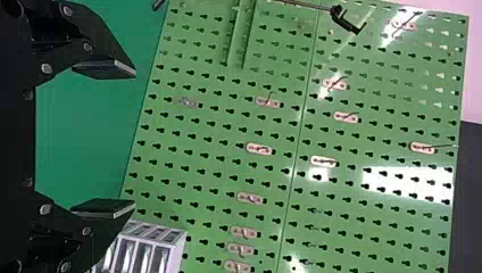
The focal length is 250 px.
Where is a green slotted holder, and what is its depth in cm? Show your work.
Position in the image: (354, 217)
Opposite edges: (135, 136), (457, 136)
Apparent span = 457 - 135 = 322 px
Physical span ≈ 100.0 cm
Depth = focal length · physical span / apparent span = 250 · 100.0 / 322 = 77.6 cm
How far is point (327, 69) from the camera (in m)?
0.782
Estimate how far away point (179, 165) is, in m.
0.740
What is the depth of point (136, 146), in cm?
74.5
